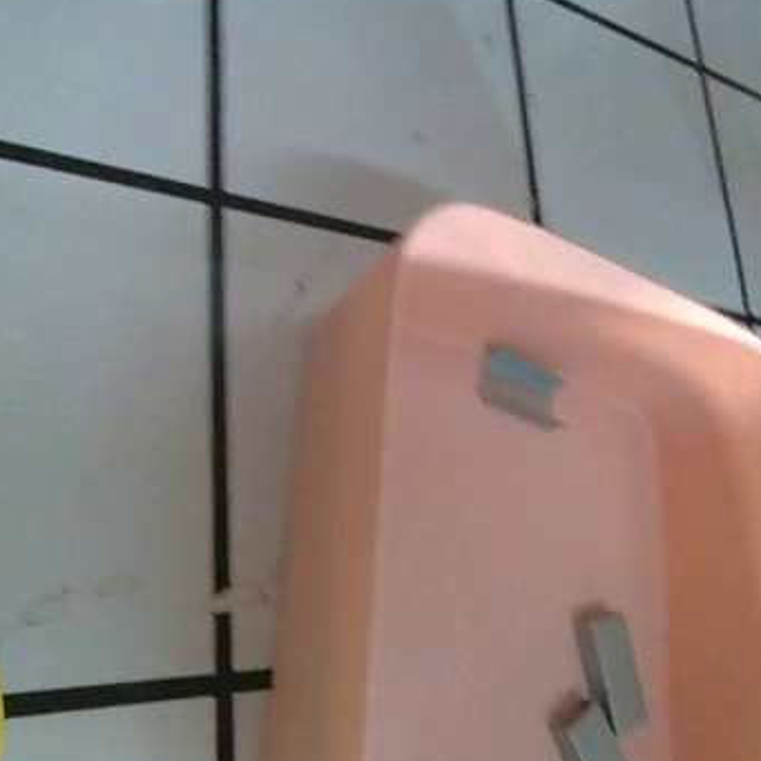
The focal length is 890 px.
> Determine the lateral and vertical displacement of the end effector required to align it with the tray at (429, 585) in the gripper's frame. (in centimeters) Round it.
1cm to the right, then 6cm down
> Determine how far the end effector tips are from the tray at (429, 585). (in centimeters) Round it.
10cm
